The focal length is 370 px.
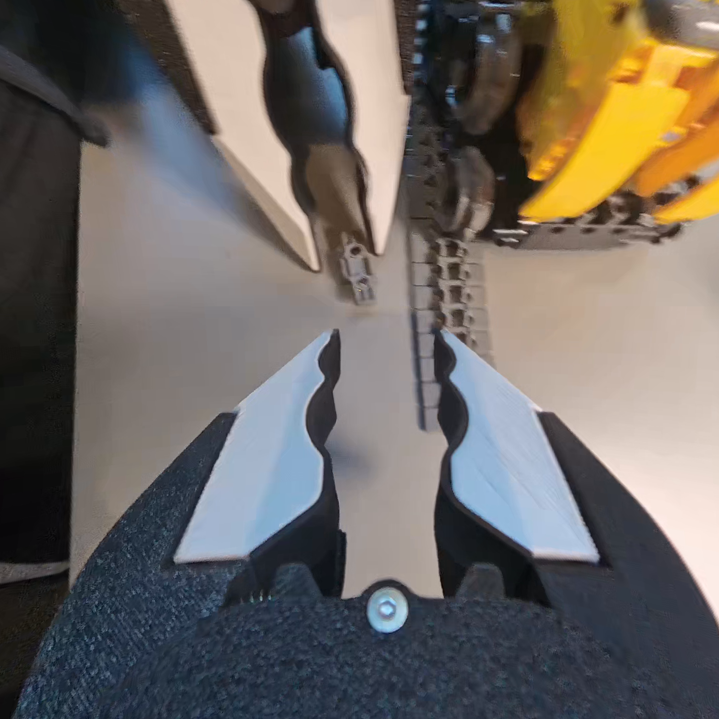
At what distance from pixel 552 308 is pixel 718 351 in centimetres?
10.1

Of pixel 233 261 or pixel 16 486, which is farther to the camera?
pixel 16 486

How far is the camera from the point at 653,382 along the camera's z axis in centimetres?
18.5

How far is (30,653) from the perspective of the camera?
0.202m

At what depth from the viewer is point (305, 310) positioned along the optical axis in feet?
0.597

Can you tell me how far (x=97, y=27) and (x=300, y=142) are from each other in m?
0.111

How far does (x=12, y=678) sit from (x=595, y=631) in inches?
11.20

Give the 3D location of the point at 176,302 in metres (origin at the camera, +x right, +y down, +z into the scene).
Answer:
(-0.082, -0.025, 0.179)

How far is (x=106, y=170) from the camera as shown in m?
0.188

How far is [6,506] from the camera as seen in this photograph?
290mm

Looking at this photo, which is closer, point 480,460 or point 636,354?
point 480,460

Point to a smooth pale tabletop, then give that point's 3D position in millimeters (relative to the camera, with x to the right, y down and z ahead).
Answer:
[619, 406], at (138, 25, 181)

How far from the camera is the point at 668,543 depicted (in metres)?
0.058

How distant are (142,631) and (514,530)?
60mm

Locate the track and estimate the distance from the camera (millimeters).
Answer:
(447, 292), 185 millimeters

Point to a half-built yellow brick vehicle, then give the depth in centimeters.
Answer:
[643, 87], 9.7 centimeters

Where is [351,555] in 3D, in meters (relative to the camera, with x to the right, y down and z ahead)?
(-0.002, 0.088, 0.163)

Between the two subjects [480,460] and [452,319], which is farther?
[452,319]

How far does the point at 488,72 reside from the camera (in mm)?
132

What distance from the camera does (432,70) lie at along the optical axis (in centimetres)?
18.1
